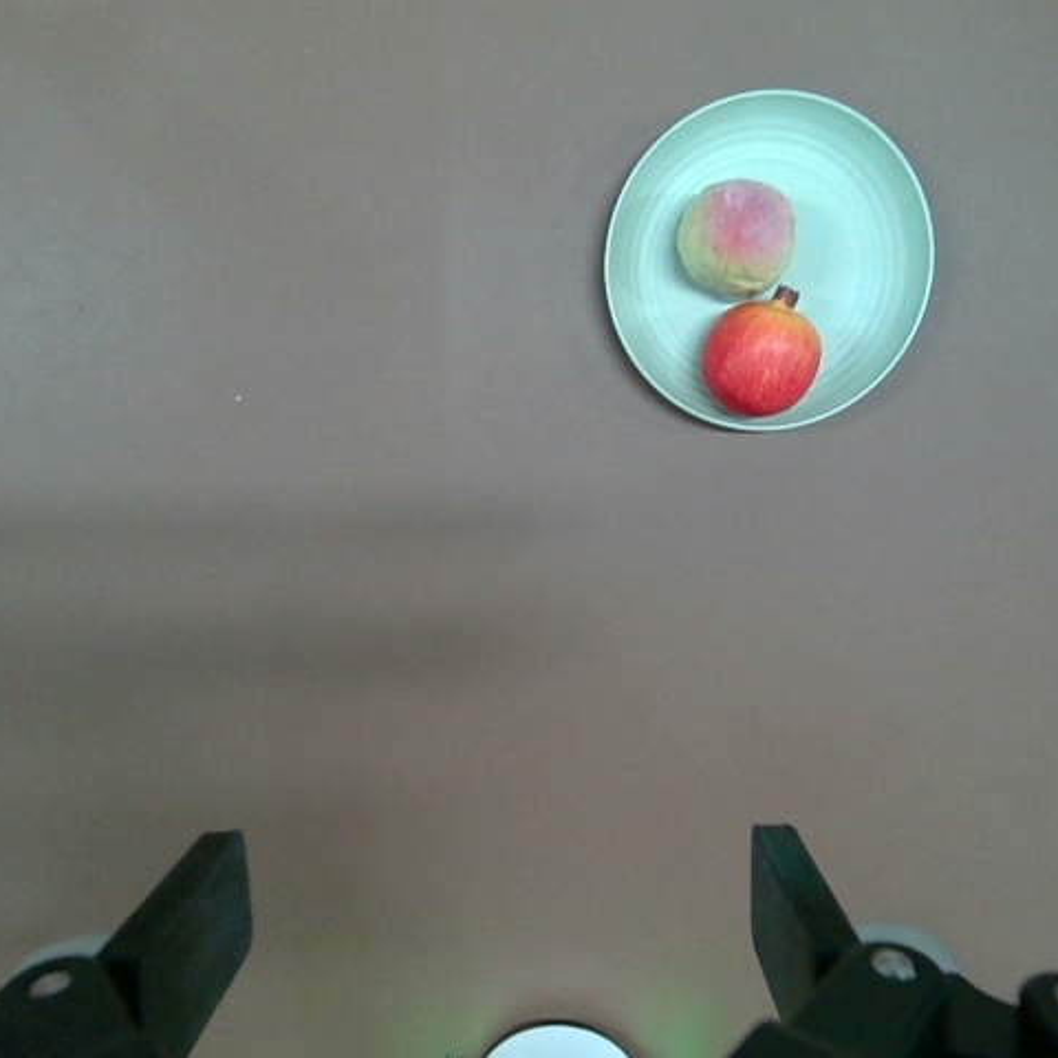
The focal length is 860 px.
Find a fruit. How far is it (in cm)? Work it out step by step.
Location: (739, 221)
Endpoints: (677, 238), (794, 238)
Span in pixels = 794 - 677 = 117 px
Actual span ~ 7.5 cm
Depth = focal length * actual span / span in pixels = 860 * 7.5 / 117 = 55.1 cm
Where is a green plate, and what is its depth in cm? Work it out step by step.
Location: (862, 265)
Endpoints: (605, 260), (933, 260)
Span in pixels = 933 - 605 = 328 px
Actual span ~ 22.6 cm
Depth = focal length * actual span / span in pixels = 860 * 22.6 / 328 = 59.3 cm
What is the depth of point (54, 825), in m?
0.69
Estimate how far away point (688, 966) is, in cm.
69.8
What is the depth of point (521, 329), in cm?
61.3
